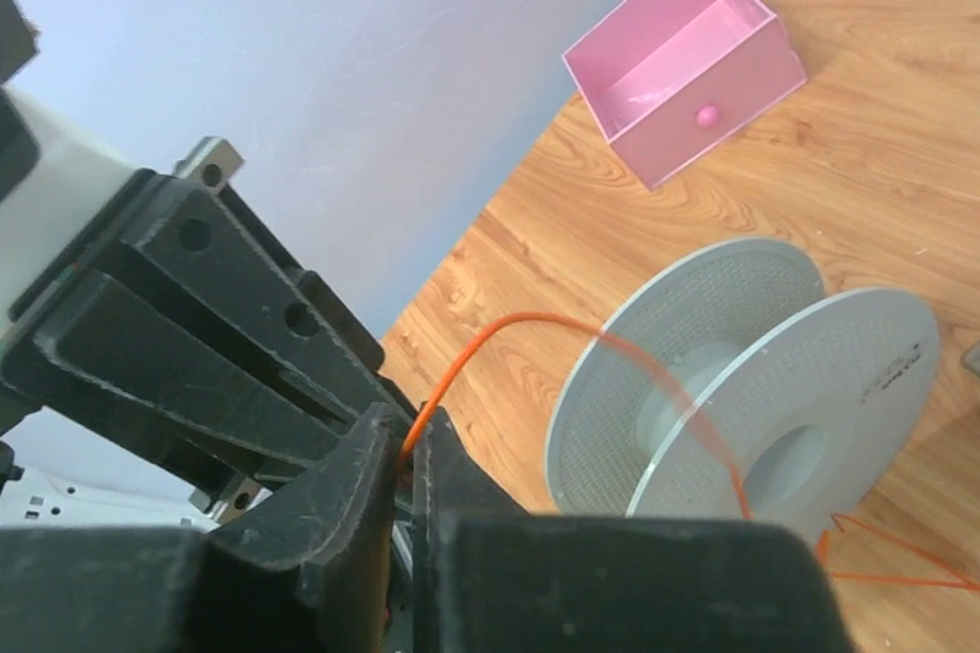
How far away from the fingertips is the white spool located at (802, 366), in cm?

20.3

